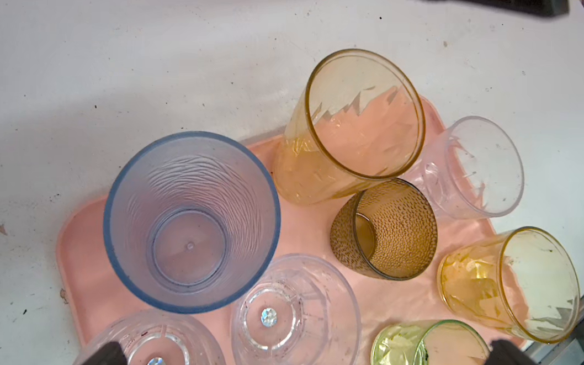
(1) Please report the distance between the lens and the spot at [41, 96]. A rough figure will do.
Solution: 31 centimetres
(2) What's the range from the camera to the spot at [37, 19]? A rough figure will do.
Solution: 32 centimetres
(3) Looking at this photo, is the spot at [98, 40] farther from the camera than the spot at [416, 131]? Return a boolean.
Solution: true
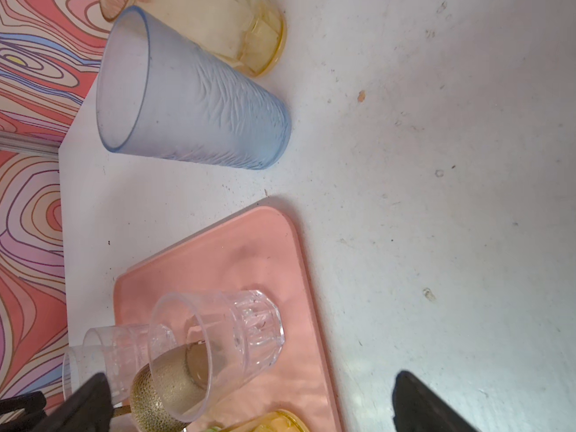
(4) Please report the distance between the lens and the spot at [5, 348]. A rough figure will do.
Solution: 59 centimetres
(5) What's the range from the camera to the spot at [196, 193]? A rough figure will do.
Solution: 35 centimetres
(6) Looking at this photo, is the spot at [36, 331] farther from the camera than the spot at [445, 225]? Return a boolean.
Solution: true
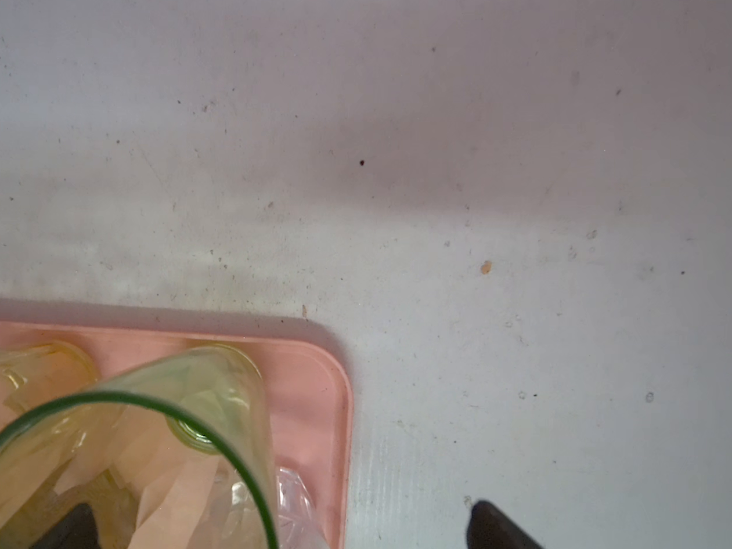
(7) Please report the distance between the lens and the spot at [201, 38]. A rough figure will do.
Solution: 21 centimetres
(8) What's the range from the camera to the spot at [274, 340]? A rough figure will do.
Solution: 22 centimetres
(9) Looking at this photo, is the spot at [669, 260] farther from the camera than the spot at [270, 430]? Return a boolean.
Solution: true
